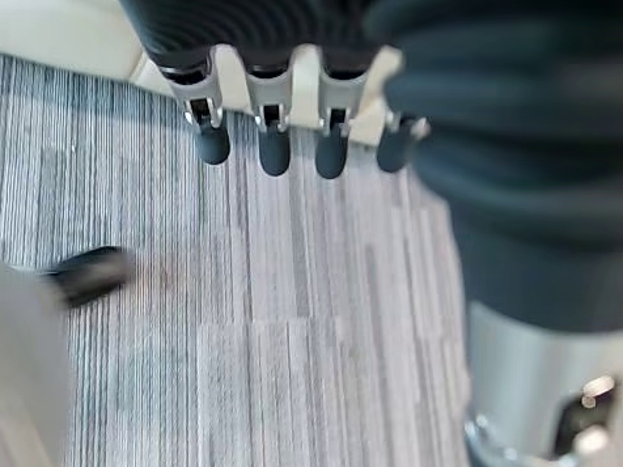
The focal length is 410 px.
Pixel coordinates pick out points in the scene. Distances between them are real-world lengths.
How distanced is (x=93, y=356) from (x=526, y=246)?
2.057ft

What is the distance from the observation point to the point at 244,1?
67 mm

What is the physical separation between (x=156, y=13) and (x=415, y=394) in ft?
2.73

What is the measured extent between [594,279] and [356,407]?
29.08 inches

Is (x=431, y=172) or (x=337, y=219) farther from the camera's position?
(x=337, y=219)

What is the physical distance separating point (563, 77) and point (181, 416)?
2.141ft

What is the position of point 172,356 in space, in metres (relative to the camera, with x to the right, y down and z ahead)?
(-0.200, 0.178, 0.609)

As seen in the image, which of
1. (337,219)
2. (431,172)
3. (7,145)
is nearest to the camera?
(431,172)

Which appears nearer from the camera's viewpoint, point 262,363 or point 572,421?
point 572,421

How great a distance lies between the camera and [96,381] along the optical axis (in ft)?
1.85

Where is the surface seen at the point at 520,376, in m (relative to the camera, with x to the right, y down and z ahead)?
(0.035, 0.024, 0.067)

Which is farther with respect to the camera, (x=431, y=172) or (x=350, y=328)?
(x=350, y=328)

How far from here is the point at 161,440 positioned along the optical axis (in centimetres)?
57.8

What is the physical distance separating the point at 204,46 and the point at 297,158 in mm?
718

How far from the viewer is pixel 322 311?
73.9 cm

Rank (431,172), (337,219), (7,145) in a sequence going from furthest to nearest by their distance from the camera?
(337,219)
(7,145)
(431,172)

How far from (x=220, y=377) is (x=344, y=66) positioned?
0.60 meters

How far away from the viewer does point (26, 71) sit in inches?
24.37

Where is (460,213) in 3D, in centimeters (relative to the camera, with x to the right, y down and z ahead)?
(2.2, -0.3, 5.9)

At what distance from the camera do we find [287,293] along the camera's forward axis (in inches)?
28.16

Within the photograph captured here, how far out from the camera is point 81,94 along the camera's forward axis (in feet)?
2.12

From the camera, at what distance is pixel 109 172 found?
638 mm

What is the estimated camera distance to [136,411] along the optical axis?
1.885 ft
